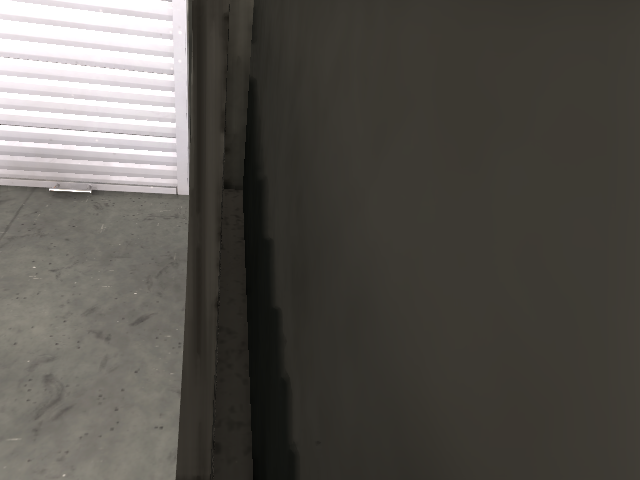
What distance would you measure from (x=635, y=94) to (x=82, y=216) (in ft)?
7.295

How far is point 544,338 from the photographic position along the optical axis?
0.141 metres

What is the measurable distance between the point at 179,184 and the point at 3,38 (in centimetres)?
89.8

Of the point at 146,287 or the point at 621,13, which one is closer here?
the point at 621,13

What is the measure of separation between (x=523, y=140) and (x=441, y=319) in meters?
0.089

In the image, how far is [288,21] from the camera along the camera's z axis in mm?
780

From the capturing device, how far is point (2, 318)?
148.7 centimetres

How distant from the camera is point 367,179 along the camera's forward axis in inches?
12.64

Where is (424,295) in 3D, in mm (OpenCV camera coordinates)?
(52, 27, 225)

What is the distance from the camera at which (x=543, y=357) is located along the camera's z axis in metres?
0.141

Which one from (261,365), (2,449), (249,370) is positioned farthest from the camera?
(249,370)

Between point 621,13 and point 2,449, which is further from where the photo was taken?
point 2,449

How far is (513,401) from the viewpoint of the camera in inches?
6.10

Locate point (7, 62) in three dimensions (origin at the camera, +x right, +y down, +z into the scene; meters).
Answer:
(-1.284, -0.729, 1.873)

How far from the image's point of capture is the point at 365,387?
310 millimetres

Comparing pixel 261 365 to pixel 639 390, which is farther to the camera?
pixel 261 365

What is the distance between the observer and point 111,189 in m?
2.225

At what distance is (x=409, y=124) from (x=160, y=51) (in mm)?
1989

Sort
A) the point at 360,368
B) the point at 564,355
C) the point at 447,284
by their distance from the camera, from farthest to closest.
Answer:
the point at 360,368 → the point at 447,284 → the point at 564,355

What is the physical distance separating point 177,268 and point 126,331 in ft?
1.209

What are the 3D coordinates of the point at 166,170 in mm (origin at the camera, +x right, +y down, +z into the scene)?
(-752, -340, 2233)

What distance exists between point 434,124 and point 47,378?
4.823 feet

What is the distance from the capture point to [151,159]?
2190 millimetres
